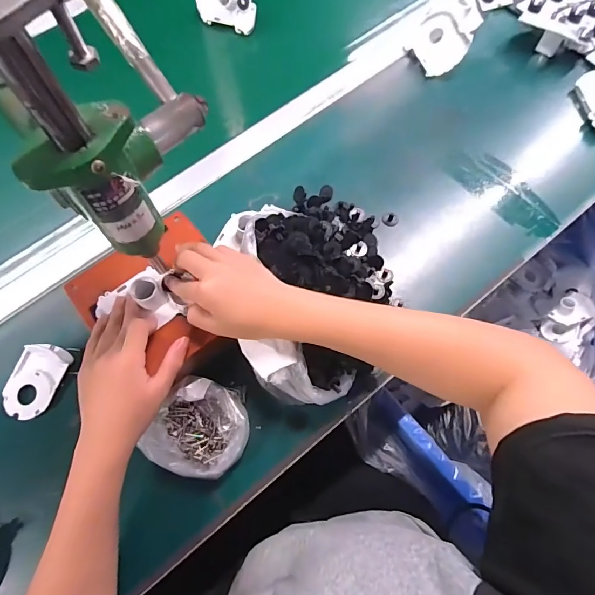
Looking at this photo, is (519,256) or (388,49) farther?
(388,49)

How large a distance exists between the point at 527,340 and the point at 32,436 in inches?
19.23

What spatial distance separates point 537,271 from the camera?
79.6cm

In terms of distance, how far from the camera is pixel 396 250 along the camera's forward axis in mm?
512

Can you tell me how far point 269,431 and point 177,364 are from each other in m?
0.13

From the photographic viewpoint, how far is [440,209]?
0.53 m

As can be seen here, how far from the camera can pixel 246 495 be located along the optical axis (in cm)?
39.8

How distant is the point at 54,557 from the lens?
30.2 centimetres

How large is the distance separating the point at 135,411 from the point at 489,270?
42.9 cm

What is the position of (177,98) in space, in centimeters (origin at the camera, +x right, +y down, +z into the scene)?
(-8.8, -14.4, 29.8)

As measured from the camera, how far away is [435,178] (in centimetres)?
55.2

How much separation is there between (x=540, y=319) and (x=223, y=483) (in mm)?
707

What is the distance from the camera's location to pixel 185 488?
15.48 inches

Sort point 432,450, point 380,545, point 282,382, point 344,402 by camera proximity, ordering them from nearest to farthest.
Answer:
point 380,545, point 282,382, point 344,402, point 432,450

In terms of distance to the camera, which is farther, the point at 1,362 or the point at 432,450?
the point at 432,450

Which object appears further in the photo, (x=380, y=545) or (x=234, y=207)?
(x=234, y=207)

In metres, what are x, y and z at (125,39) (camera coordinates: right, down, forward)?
(-0.121, -0.180, 0.287)

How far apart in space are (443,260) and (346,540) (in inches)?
13.70

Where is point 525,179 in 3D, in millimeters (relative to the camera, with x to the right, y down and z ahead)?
(299, -154, 545)

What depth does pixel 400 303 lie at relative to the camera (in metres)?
0.47

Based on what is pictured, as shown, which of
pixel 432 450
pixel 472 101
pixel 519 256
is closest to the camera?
pixel 519 256

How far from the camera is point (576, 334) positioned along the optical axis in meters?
0.79

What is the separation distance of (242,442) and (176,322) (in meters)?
0.14
